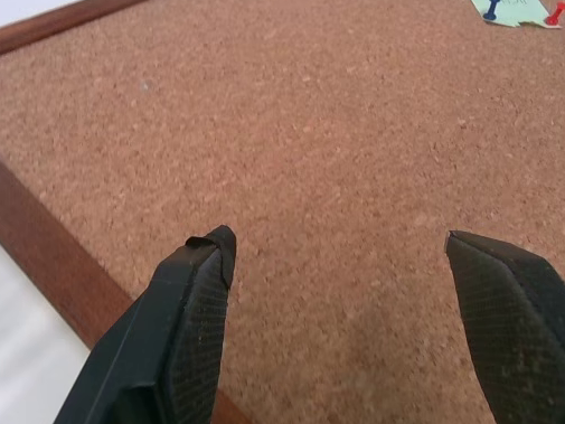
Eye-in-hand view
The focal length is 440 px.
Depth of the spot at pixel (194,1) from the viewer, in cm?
25.1
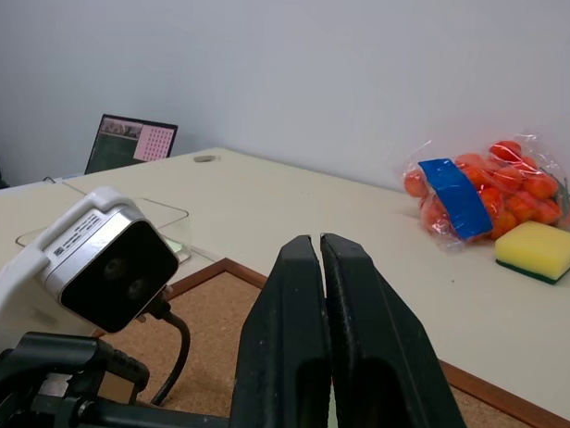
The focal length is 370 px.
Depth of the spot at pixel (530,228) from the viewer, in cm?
44.5
